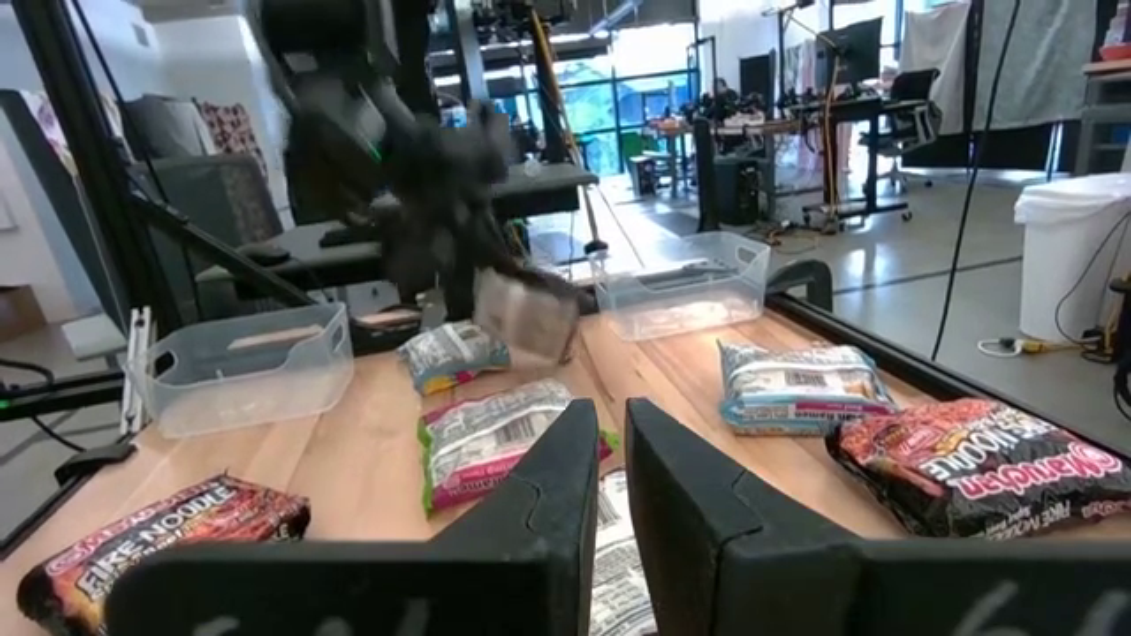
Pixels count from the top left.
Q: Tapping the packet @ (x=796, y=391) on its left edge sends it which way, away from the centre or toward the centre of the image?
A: away from the centre
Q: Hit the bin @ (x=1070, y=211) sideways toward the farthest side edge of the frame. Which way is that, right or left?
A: left
